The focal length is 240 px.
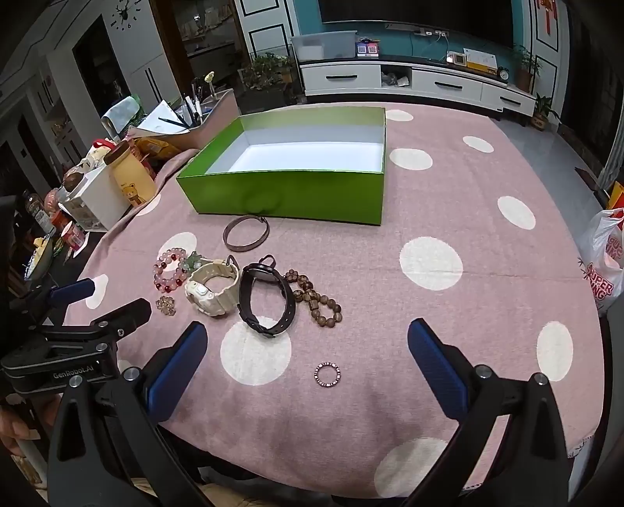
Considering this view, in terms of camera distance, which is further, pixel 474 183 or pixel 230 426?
pixel 474 183

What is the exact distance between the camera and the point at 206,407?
6.95 inches

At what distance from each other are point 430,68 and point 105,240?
203.2 cm

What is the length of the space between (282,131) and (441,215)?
1.035ft

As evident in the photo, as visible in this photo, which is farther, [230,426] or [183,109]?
[183,109]

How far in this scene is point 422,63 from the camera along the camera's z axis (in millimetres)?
1197

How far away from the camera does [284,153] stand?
0.404 m

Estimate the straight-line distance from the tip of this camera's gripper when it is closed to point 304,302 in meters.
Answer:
0.103

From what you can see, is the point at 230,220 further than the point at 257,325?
Yes

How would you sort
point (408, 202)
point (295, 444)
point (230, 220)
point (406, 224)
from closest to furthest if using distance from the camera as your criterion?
point (295, 444) → point (406, 224) → point (408, 202) → point (230, 220)

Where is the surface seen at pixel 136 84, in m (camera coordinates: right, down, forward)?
(-2.068, -2.033, 1.755)

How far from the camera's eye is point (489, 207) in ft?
0.859

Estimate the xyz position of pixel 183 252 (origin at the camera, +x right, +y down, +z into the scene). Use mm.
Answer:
(-169, -2, 291)

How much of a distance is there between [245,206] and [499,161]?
457 millimetres

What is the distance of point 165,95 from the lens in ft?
6.388

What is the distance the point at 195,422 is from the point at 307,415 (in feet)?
0.361

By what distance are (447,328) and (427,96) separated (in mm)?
1920

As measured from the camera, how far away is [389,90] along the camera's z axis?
4.741ft

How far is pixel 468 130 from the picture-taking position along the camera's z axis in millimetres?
396

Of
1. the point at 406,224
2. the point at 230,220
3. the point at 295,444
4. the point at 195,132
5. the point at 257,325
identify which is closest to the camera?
the point at 295,444

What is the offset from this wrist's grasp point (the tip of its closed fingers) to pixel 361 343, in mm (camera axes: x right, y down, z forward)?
(45, 43, 68)

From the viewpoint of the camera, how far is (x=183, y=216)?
35.3 centimetres

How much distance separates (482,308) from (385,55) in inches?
81.02

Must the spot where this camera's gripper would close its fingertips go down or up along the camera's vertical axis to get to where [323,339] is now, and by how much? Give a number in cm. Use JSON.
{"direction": "down", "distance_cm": 4.1}

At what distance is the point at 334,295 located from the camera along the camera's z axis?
9.08 inches

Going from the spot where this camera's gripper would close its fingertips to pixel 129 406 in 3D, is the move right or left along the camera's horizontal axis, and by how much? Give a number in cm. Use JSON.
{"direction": "left", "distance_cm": 5.6}

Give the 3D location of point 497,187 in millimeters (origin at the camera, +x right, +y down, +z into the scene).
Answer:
(299, -104, 282)
